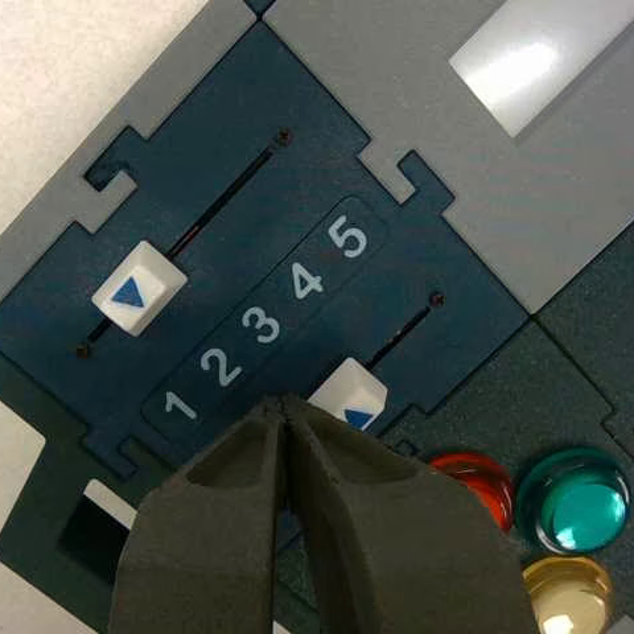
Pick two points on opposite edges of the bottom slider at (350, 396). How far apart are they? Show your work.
Physical size ~ 1.6 cm
Edge pixels: (327, 376), (376, 419)
Apparent size = sqrt((376 - 327)**2 + (419 - 376)**2) = 65 px
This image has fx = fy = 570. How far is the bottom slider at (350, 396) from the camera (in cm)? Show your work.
Distance = focal length * physical size / apparent size = 570 * 1.6 / 65 = 14.0 cm
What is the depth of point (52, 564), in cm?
15.6
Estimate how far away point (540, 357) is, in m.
0.150
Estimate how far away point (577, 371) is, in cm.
15.2
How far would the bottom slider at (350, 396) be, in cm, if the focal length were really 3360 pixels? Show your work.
Distance = focal length * physical size / apparent size = 3360 * 1.6 / 65 = 82.7 cm
